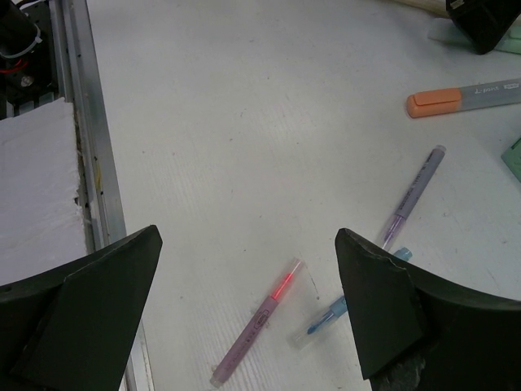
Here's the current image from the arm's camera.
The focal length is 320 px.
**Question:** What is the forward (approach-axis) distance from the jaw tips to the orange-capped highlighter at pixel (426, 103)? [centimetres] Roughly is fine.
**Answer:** Around 18 centimetres

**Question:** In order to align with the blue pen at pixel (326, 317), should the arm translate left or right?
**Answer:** Right

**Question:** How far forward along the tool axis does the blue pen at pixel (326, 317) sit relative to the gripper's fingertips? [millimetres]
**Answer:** Around 7 millimetres

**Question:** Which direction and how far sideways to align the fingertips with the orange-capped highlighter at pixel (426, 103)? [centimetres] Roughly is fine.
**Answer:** 16 centimetres right

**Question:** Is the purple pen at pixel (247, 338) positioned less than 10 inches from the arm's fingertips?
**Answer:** Yes

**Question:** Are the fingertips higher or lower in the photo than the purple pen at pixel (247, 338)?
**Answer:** Higher

